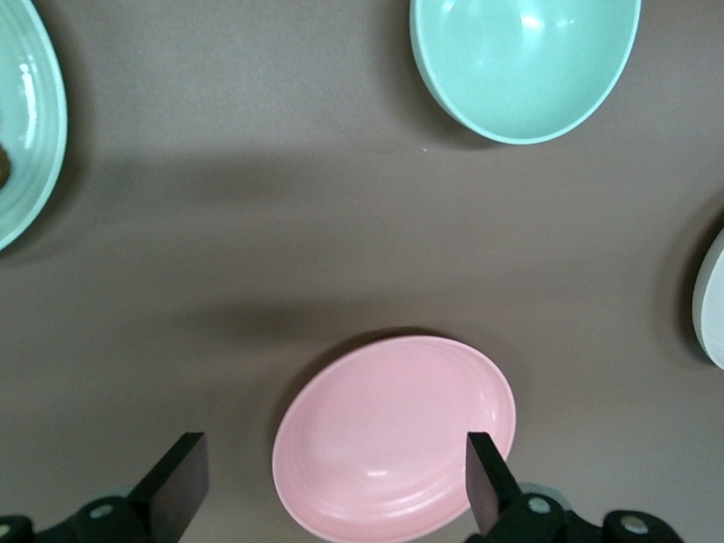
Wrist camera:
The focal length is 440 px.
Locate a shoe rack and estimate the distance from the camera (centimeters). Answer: Not in view
Find the pink plate and give the pixel. Answer: (x=394, y=436)
